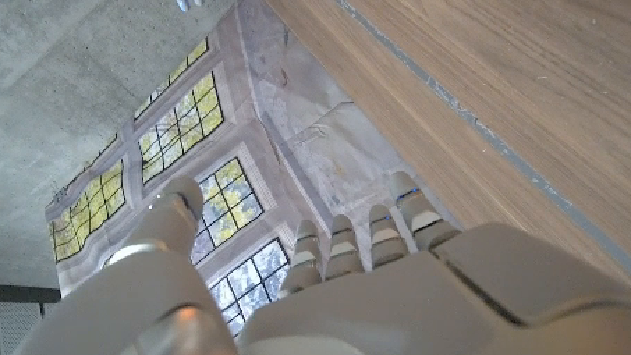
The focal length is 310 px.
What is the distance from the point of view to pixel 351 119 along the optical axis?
0.70 m

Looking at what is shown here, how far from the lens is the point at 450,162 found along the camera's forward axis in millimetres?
464

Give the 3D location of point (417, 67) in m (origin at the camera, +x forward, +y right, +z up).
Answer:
(0.395, 0.121, 0.121)

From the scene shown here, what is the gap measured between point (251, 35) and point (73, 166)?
76.0 centimetres

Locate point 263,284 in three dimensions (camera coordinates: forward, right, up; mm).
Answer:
(600, -104, -198)

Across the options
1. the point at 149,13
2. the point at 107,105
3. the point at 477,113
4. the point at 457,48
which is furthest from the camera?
the point at 107,105

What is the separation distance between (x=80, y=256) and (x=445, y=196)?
36.61 inches

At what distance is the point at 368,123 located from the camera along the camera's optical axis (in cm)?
68.1

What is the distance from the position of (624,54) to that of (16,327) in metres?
1.85

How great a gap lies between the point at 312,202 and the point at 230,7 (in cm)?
66.5

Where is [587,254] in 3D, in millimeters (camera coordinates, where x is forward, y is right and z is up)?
(322, 265, -71)

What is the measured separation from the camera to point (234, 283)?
2.028 feet

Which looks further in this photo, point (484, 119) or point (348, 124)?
point (348, 124)

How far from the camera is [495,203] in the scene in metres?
0.42

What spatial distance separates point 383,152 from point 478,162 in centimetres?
25.9

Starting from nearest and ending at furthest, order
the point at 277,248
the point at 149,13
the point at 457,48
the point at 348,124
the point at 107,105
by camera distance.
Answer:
the point at 457,48, the point at 277,248, the point at 348,124, the point at 149,13, the point at 107,105

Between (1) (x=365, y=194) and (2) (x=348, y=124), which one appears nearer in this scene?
(1) (x=365, y=194)

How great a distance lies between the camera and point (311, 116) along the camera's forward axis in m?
0.73

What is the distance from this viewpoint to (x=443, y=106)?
394 millimetres

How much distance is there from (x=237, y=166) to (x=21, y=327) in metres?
1.31

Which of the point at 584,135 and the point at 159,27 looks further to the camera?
the point at 159,27

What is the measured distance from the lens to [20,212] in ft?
3.48

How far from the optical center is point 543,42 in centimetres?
23.4
